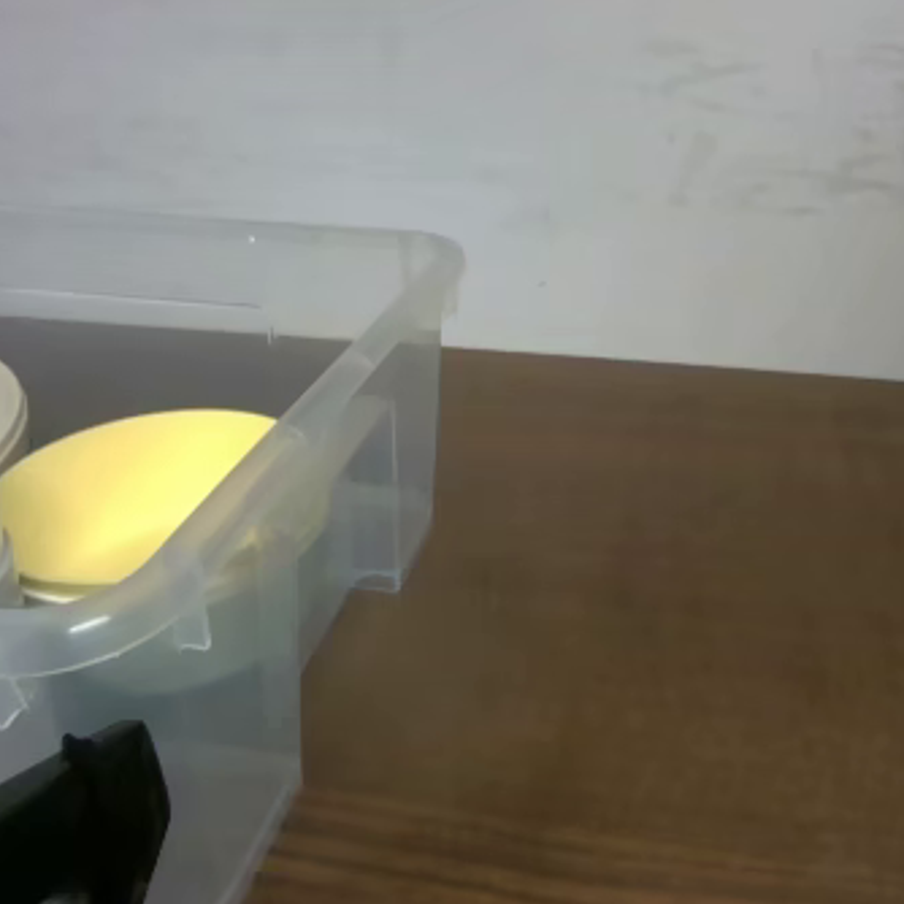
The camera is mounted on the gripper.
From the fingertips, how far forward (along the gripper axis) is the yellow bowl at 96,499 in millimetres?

239

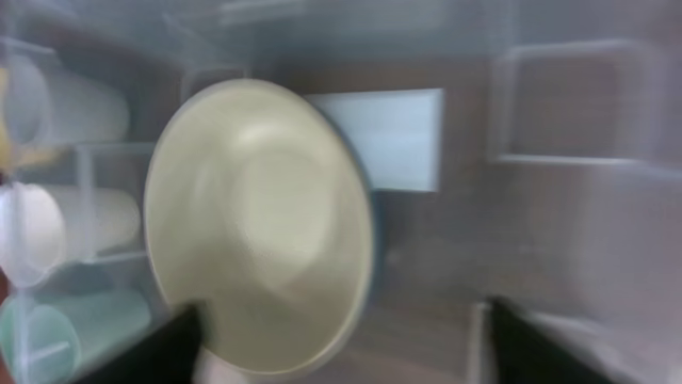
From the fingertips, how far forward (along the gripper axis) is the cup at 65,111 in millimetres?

229

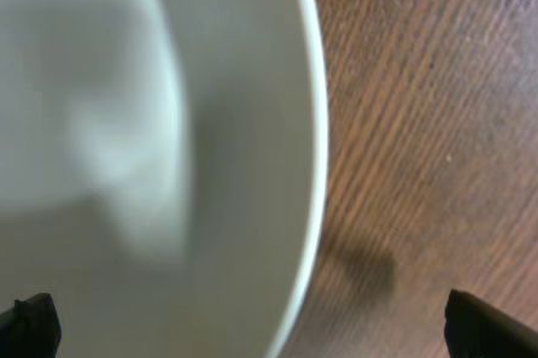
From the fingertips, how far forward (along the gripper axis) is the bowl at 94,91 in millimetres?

46

